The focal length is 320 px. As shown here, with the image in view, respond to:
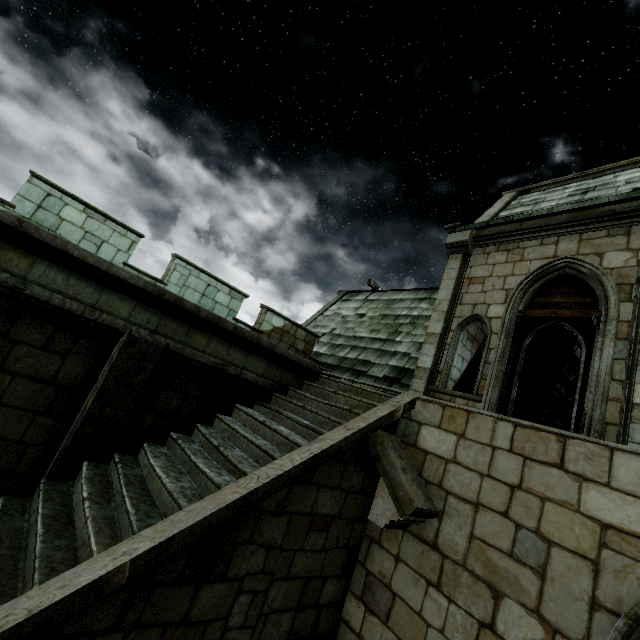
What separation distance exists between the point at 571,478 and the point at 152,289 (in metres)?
5.76

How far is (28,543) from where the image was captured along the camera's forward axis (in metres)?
3.32

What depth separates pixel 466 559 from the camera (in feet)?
12.1

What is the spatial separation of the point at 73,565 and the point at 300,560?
2.37 m

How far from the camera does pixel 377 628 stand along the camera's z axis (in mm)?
4039

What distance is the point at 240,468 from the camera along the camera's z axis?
3.95m

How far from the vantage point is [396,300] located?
1409cm

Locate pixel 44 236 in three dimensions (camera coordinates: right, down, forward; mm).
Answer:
(-3450, -1046, 4008)

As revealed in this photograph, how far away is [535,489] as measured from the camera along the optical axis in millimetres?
3533

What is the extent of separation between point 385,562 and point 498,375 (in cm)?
412

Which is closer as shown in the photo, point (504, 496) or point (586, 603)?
point (586, 603)

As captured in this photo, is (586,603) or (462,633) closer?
(586,603)

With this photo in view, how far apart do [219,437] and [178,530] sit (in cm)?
221

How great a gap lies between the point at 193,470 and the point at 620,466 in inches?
187

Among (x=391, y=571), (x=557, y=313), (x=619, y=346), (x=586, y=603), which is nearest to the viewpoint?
(x=586, y=603)

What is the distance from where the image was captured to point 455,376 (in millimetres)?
8453

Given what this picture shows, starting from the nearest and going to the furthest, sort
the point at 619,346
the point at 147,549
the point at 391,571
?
the point at 147,549, the point at 391,571, the point at 619,346

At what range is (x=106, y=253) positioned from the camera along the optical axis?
25.1 ft

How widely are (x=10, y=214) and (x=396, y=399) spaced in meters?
5.61

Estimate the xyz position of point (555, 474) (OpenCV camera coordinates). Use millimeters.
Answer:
(2556, 1677, 3473)

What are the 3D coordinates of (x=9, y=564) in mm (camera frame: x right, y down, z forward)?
(-2905, 2288, 2994)

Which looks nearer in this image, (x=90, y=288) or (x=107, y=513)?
(x=107, y=513)

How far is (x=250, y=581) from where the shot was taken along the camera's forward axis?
353cm
